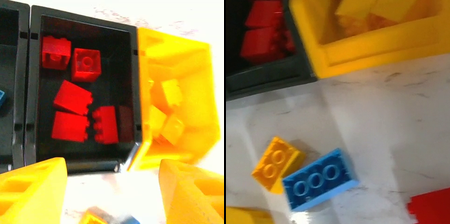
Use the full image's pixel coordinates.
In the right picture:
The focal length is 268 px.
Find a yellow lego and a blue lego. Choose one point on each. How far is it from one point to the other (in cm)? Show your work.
Yellow lego: at (277, 162), depth ≈ 26.0 cm
Blue lego: at (320, 178), depth ≈ 23.7 cm
Offset in the image plane ≈ 4.3 cm
Depth offset = 26.0 − 23.7 = 2.3 cm
Distance = √(offset in the image plane² + depth offset²) = √(4.3² + 2.3²) = 4.9 cm
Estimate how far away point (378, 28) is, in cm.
23.5
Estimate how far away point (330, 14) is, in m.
0.265
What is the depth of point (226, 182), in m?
0.311
